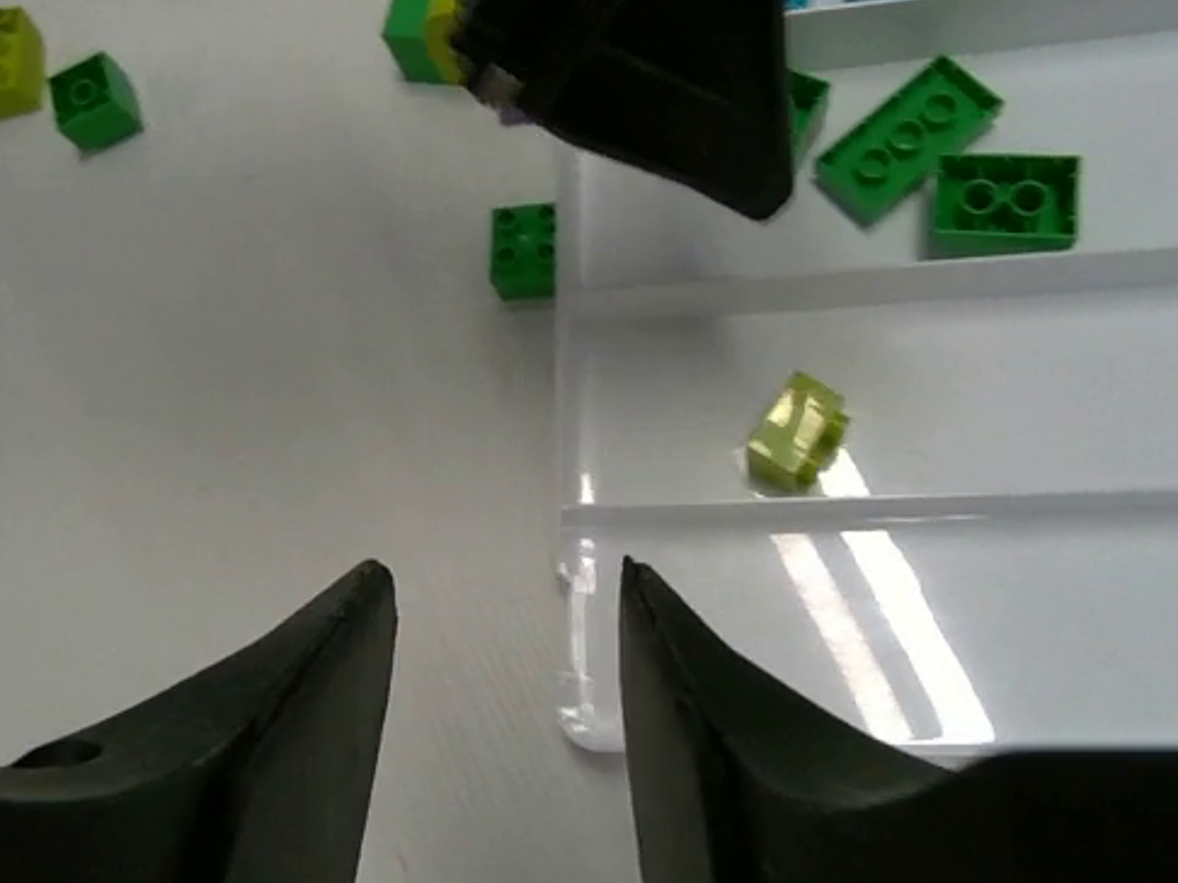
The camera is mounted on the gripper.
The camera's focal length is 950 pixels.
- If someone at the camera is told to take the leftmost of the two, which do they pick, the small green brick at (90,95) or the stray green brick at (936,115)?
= the small green brick
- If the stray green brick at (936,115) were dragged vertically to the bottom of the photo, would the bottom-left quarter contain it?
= no
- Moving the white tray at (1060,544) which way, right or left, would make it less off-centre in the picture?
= left
